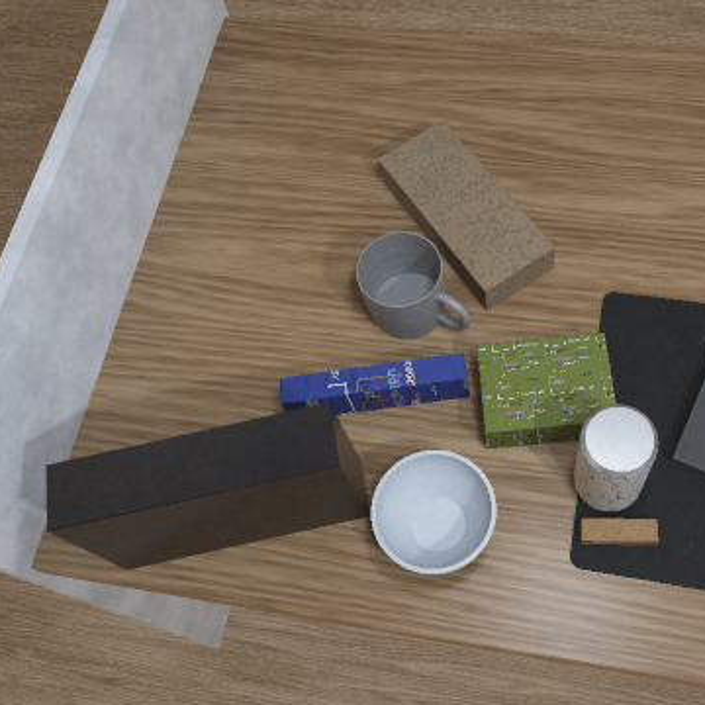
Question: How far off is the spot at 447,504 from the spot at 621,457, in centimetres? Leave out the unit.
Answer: 19.7

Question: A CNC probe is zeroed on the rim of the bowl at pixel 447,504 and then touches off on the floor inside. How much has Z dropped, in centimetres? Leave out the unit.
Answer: 5.2

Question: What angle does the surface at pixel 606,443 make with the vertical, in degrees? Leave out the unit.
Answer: 90

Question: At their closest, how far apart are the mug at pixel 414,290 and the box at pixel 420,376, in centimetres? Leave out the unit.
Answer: 3.4

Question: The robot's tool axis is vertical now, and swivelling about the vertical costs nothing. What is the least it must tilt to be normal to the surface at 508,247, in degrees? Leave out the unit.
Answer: 0

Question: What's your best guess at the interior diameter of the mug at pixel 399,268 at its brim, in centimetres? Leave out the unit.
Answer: 8.4

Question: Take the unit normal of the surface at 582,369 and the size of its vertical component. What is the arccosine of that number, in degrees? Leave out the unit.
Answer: 0

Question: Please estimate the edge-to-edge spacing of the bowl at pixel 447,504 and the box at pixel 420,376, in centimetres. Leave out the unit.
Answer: 7.0

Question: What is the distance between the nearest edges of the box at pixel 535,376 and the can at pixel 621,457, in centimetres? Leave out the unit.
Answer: 0.9

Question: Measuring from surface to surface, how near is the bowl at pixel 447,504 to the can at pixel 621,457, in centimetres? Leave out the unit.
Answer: 8.0

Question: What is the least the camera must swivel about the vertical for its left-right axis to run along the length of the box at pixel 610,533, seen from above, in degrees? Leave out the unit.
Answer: 4

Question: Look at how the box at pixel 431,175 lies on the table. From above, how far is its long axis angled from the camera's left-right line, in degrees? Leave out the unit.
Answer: 59

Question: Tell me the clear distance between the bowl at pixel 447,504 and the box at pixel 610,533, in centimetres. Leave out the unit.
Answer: 8.5

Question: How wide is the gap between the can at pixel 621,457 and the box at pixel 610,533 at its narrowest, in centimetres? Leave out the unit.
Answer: 0.9

